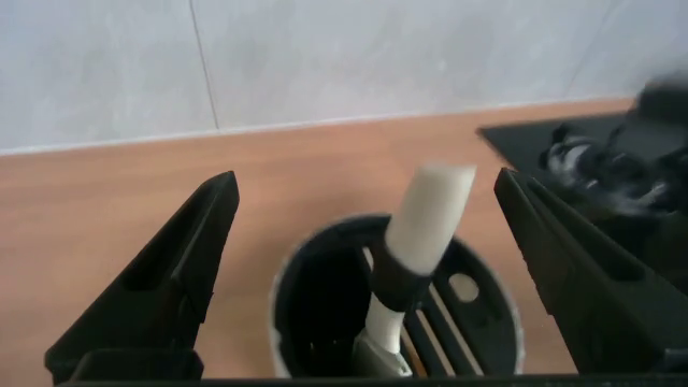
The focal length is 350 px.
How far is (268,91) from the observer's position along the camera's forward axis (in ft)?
2.160

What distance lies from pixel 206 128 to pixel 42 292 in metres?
0.379

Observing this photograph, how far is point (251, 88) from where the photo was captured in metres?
0.644

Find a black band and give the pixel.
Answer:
(399, 285)

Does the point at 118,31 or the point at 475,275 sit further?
the point at 118,31

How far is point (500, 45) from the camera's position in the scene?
28.97 inches

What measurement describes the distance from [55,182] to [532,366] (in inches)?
27.55

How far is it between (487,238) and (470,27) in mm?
431

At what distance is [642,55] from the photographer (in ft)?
2.625

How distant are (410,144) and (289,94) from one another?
25.9 centimetres

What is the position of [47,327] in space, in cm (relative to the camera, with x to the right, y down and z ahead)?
(-31.8, 14.2, 36.0)

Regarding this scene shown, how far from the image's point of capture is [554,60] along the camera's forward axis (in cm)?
80.7

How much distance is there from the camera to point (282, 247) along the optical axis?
1.548 ft

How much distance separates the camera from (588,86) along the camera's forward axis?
0.877 m

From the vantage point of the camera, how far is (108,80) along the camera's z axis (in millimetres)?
563

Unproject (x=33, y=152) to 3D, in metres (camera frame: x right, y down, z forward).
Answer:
(-0.513, -0.070, 0.557)

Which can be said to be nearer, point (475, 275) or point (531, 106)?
point (475, 275)
